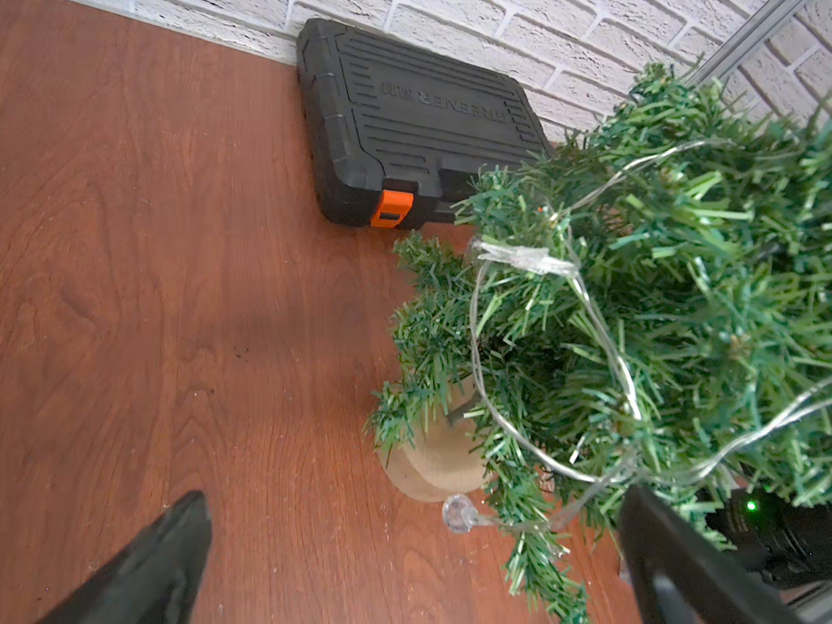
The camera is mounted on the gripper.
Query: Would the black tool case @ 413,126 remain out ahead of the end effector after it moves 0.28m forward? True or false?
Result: True
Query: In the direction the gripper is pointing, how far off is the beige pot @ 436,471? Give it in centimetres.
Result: 15.9
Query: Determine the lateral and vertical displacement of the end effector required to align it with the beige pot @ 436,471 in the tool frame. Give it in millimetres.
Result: right 14, down 192
